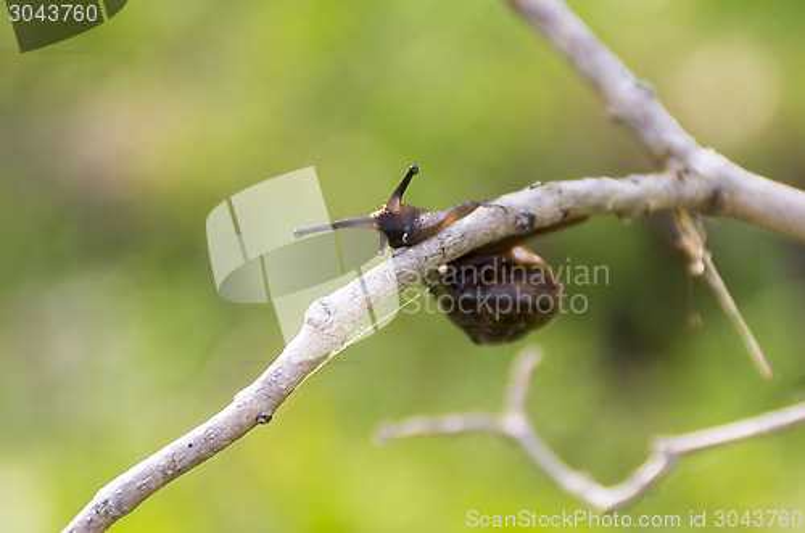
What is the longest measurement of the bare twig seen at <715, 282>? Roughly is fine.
1 inch
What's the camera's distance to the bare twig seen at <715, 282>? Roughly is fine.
7 inches
